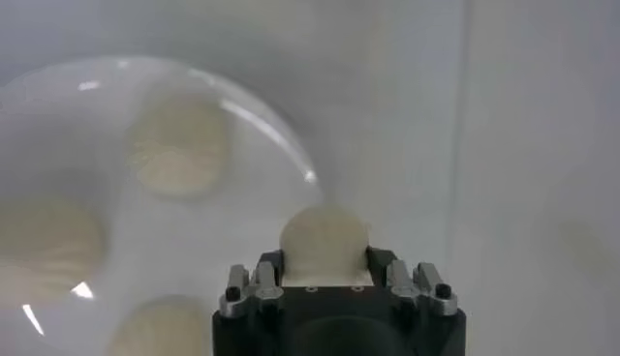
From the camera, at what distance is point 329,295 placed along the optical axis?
0.157 metres

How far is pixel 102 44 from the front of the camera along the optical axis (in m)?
0.260

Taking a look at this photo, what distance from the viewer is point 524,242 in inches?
18.45

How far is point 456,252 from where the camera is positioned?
415 millimetres

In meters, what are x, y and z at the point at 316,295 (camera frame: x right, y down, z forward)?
(0.002, 0.055, 0.157)

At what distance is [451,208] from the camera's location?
1.348ft

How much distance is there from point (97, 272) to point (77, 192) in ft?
0.222

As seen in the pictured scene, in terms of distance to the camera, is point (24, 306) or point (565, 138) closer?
point (24, 306)

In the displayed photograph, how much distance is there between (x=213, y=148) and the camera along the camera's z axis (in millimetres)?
289

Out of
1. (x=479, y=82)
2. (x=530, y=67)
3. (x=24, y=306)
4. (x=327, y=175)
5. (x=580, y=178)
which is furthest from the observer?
(x=580, y=178)

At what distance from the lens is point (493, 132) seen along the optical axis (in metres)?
0.434

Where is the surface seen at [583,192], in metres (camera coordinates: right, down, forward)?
(0.449, 0.013, 0.522)

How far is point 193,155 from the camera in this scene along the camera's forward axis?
283mm

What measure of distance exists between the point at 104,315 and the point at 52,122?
16.0 cm

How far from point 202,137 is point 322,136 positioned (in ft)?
0.397

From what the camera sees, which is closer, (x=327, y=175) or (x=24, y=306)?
(x=24, y=306)

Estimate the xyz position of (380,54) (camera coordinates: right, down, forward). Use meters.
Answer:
(0.077, -0.148, 0.363)

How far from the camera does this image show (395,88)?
1.223 feet

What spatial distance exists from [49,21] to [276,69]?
0.603ft

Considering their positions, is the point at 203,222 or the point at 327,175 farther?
the point at 327,175

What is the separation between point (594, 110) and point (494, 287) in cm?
35.3

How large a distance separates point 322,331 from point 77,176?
0.774 feet

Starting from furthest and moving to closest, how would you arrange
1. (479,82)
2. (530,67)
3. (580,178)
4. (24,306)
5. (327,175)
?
1. (580,178)
2. (530,67)
3. (479,82)
4. (327,175)
5. (24,306)
